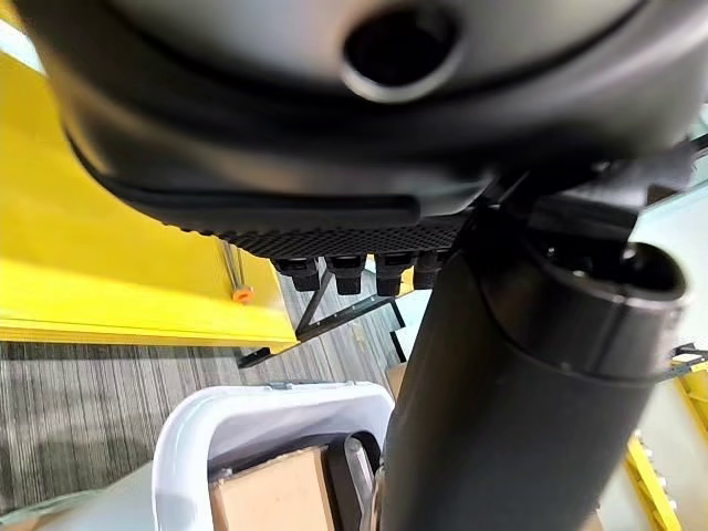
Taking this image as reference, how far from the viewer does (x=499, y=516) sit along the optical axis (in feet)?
0.225

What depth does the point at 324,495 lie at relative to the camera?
420 millimetres

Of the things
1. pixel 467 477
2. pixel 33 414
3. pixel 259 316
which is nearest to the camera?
pixel 467 477

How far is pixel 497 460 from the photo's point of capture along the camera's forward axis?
0.065m

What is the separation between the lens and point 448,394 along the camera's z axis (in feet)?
0.219

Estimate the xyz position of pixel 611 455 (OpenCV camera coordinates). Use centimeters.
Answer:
(4.5, 3.3, 6.3)

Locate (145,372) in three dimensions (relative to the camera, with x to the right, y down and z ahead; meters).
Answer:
(-0.455, 0.189, 0.693)

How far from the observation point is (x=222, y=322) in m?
0.686

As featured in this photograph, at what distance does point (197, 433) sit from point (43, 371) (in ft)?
1.690

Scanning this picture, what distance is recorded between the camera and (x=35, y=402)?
1.693ft

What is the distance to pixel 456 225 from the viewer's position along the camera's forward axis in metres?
0.079

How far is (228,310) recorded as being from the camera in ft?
2.337

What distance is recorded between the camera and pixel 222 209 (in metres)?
0.064

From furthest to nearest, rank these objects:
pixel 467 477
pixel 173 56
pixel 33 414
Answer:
pixel 33 414 > pixel 467 477 > pixel 173 56

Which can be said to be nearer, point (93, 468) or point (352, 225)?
point (352, 225)

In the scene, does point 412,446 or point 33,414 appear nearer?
point 412,446

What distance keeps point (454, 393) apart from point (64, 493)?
2.360 ft

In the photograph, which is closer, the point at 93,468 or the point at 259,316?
the point at 93,468

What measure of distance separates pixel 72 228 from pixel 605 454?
643 millimetres

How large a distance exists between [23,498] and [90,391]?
172 millimetres

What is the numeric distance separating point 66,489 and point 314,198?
0.723m

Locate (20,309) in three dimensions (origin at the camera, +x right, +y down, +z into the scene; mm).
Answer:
(-412, 35, 397)

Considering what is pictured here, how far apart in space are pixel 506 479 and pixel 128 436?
2.531ft
